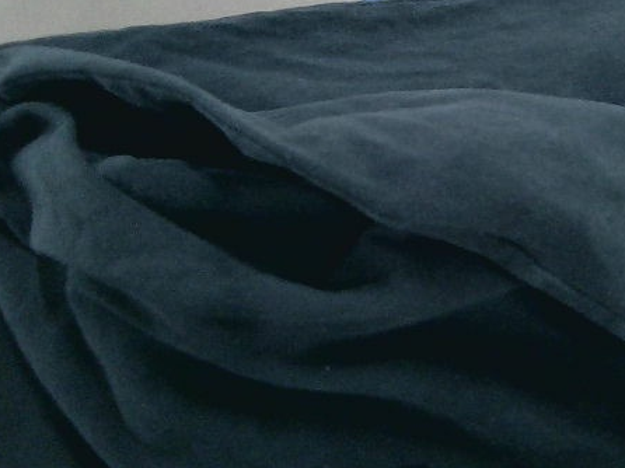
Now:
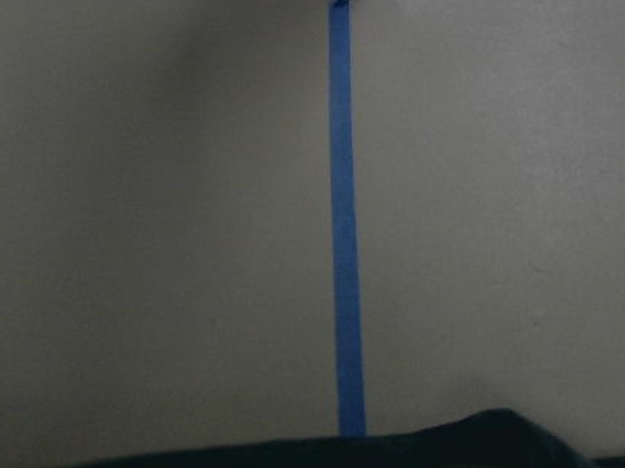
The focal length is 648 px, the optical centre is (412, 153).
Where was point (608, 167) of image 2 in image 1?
out of view
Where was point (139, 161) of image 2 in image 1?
out of view
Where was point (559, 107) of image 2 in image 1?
out of view
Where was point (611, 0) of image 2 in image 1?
out of view
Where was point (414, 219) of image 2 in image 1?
out of view
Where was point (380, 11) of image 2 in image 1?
out of view
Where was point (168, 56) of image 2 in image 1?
out of view
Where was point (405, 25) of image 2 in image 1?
out of view
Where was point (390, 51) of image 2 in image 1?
out of view
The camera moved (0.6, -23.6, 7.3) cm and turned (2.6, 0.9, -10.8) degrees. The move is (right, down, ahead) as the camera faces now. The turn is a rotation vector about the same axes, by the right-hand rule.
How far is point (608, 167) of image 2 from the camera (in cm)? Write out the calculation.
In image 1: out of view, so can't triangulate
Estimated depth ≈ 28.5 cm
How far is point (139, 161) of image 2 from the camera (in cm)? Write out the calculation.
In image 1: out of view, so can't triangulate
Estimated depth ≈ 27.8 cm
